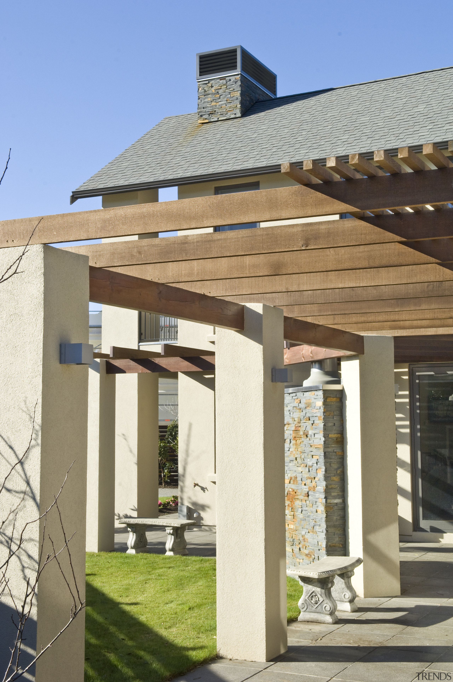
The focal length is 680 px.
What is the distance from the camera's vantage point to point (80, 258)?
14.0 feet

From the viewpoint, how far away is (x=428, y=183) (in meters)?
3.99

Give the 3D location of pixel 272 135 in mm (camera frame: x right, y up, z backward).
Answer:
(939, 4175, -13883)

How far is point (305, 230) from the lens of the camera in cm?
512

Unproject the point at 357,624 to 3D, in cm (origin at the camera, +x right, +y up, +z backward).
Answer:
(138, -299, -720)

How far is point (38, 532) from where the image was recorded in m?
3.83

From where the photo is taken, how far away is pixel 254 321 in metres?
6.24

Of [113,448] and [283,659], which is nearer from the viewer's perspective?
[283,659]

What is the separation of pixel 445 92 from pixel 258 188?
398 centimetres

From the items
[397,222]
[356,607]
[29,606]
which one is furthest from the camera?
[356,607]

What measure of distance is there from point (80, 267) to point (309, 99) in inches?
489

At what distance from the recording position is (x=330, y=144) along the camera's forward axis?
41.4 feet

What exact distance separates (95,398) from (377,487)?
16.5 ft

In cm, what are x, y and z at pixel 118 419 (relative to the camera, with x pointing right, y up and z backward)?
(-235, -170, -1479)

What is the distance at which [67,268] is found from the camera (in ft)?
13.6

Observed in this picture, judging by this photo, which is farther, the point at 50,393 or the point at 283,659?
the point at 283,659

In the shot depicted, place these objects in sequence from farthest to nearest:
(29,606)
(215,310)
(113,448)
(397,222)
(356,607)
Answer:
1. (113,448)
2. (356,607)
3. (215,310)
4. (397,222)
5. (29,606)

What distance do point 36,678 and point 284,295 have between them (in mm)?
4184

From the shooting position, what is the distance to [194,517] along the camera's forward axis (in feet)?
45.5

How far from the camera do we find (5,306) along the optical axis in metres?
4.10

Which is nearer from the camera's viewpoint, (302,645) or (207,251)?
(207,251)

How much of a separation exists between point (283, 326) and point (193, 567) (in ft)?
16.1

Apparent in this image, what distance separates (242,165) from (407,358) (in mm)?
4722
